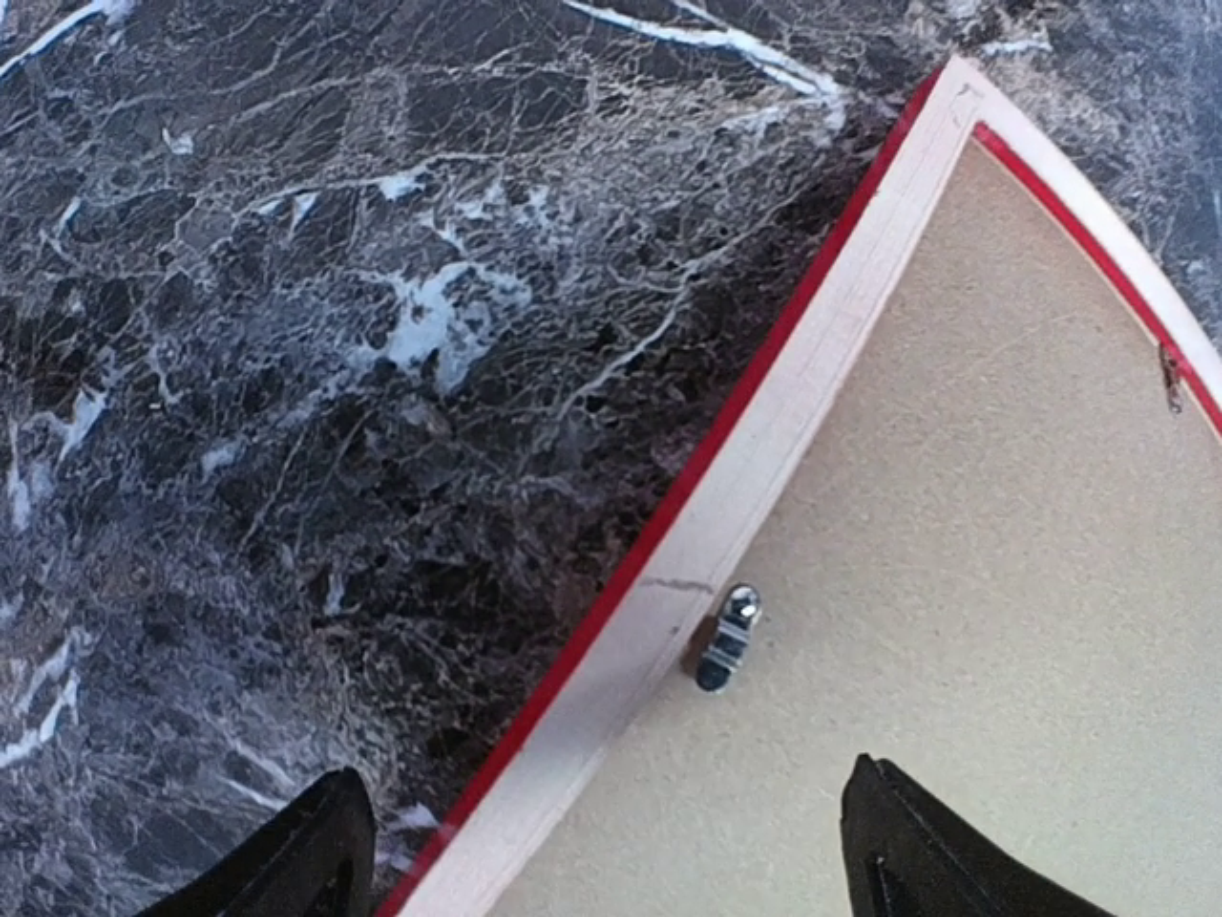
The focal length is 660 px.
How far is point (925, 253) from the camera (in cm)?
14.5
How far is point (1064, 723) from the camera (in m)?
0.153
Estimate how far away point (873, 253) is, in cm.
13.1
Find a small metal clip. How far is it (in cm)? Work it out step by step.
Position in the image: (722, 654)
Edge pixels: (708, 690), (751, 587)
Size in pixels = √((751 − 708)² + (690 − 587)²) = 112 px
Actual size ≈ 2.5 cm
Distance = focal length × actual size / size in pixels = 660 × 2.5 / 112 = 14.7 cm
